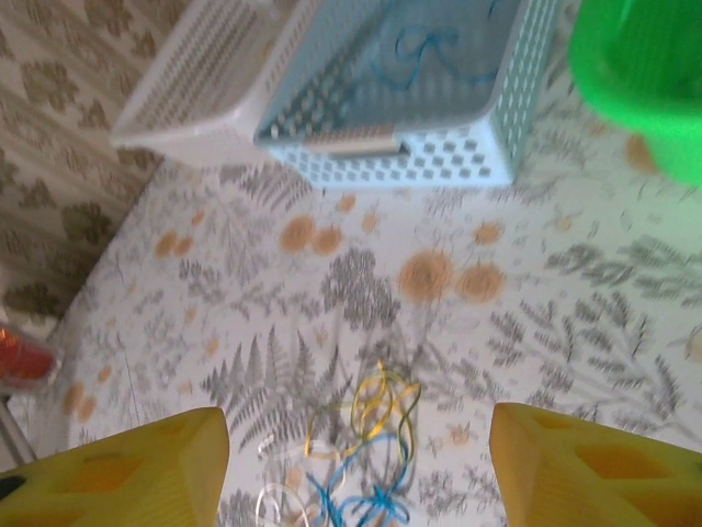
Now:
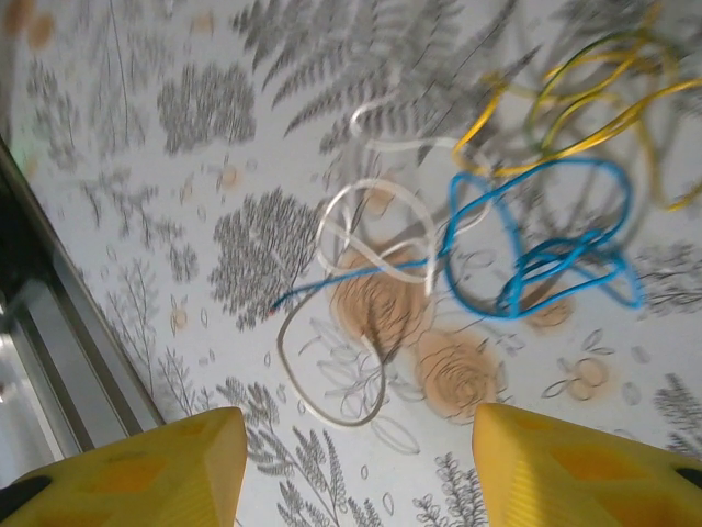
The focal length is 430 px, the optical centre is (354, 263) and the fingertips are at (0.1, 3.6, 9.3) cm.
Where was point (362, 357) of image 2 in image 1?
out of view
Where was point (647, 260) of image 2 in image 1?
[423, 486]
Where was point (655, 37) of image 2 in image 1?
[398, 363]
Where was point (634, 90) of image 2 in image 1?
[395, 392]
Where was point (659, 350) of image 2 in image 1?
out of view
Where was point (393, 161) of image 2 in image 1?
[296, 459]
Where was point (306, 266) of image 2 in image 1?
out of view
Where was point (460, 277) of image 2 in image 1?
[340, 522]
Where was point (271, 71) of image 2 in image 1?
[227, 412]
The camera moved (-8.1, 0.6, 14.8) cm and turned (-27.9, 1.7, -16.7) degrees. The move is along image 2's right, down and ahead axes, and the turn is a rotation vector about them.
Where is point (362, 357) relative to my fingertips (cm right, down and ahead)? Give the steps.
In image 1: out of view, so can't triangulate
Depth ≈ 16.4 cm
Right of the camera = (x - centre x) · depth / focal length = (362 - 354) · 16.4 / 430 = 0.3 cm
Down from the camera = (y - centre y) · depth / focal length = (357 - 263) · 16.4 / 430 = 3.6 cm
From the fingertips = (right, down, depth) - fingertips = (0.3, 3.6, 16.4) - (0.1, 3.6, 9.3) = (0.2, 0.0, 7.1) cm
Between the fingers? no
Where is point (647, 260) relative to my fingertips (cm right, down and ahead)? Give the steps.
In image 1: (423, 486)
Lens distortion: small
Corrected for the turn = (423, 486) rotated by (27.9, -1.7, 16.7) degrees = (372, 269)
Parallax in x = 372 - 647 = -275 px
Pixels from centre = 372 - 354 = 18 px
Depth = (focal length · move right - pixels from centre · move ahead) / parallax = (430 · (-8.1) - 18 · 14.8) / (-275) = (-3483 - 266.4) / (-275) = -3749.4 / (-275) = 13.6 cm
Right of the camera = (x - centre x) · depth / focal length = (647 - 354) · 13.6 / 430 = 9.3 cm
Down from the camera = (y - centre y) · depth / focal length = (260 - 263) · 13.6 / 430 = -0.1 cm
From the fingertips = (right, down, depth) - fingertips = (9.3, -0.1, 13.6) - (0.1, 3.6, 9.3) = (9.2, -3.7, 4.3) cm
Between the fingers? no
